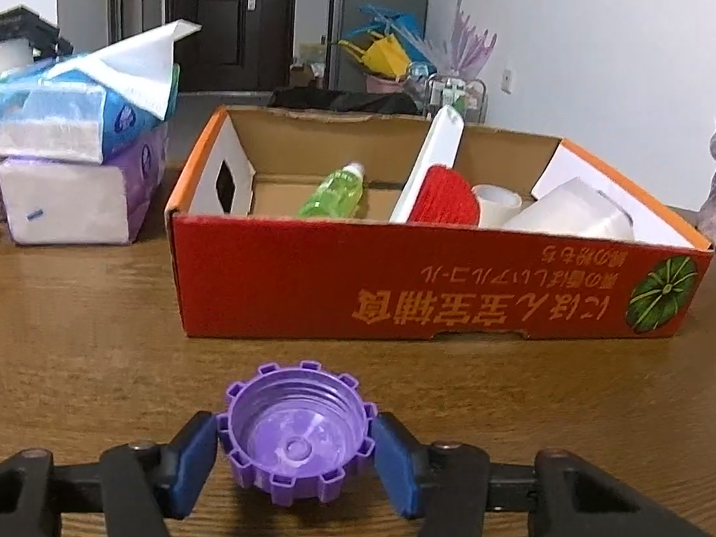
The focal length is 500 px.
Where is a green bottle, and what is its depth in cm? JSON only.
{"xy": [337, 197], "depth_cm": 34.0}
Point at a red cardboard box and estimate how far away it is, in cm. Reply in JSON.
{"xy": [253, 269], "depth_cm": 22.7}
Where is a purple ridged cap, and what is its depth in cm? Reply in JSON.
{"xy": [293, 427], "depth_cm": 16.9}
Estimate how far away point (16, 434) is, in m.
0.191
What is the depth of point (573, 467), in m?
0.087
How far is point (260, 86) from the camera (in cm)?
431.8
